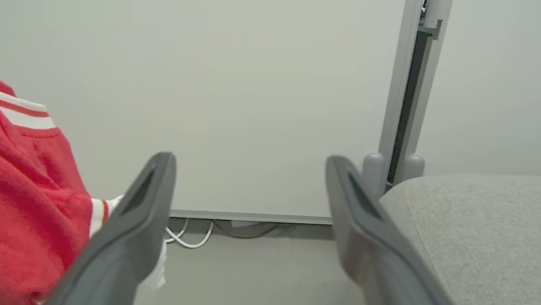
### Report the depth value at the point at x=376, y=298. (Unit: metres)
~0.074 metres

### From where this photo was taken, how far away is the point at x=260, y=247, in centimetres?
~86.0 centimetres

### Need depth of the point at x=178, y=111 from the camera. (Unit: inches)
~28.8 inches

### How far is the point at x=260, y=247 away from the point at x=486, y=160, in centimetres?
~50.3 centimetres

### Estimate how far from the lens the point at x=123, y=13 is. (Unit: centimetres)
~65.0 centimetres

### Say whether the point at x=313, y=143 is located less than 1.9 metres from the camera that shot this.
yep

